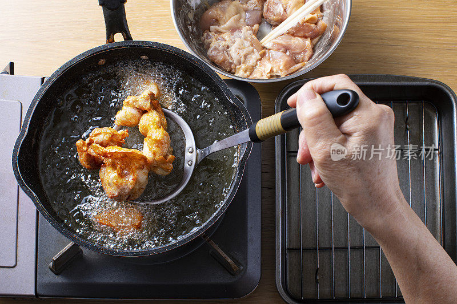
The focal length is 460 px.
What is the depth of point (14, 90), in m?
0.61
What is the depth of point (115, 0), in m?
0.52
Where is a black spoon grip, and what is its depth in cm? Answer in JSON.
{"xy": [291, 119], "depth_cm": 41.9}
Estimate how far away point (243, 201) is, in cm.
60.7
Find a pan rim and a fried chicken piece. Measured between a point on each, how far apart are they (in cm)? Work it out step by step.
Pan rim: pixel (84, 57), depth ≈ 52.5 cm
Fried chicken piece: pixel (121, 171), depth ≈ 52.0 cm
Gap across the image ≈ 13.6 cm
Depth gap = 52.5 - 52.0 = 0.5 cm
Straight-line distance = sqrt(gap across the image^2 + depth gap^2) = sqrt(13.6^2 + 0.5^2) = 13.6 cm
